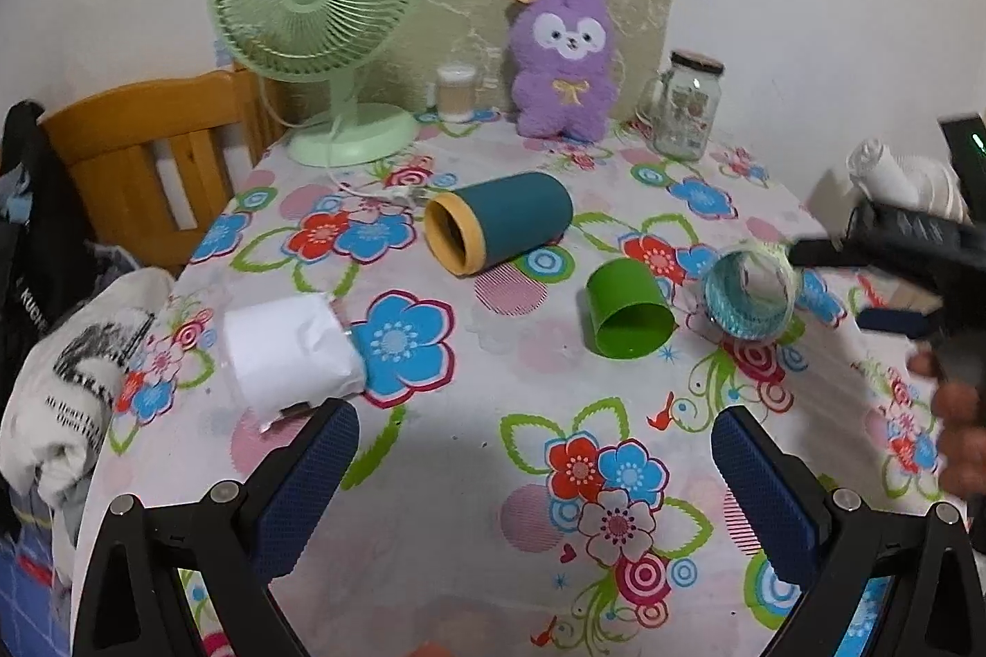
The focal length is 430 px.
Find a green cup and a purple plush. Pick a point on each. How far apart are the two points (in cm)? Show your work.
Green cup: at (618, 282), depth ≈ 26.4 cm
Purple plush: at (561, 39), depth ≈ 46.8 cm
Difference across the image ≈ 30.2 cm
Depth difference = 46.8 − 26.4 = 20.4 cm
Total distance = √(difference across the image² + depth difference²) = √(30.2² + 20.4²) = 36.4 cm
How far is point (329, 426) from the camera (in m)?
0.094
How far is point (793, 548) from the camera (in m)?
0.060
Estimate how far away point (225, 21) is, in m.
0.274
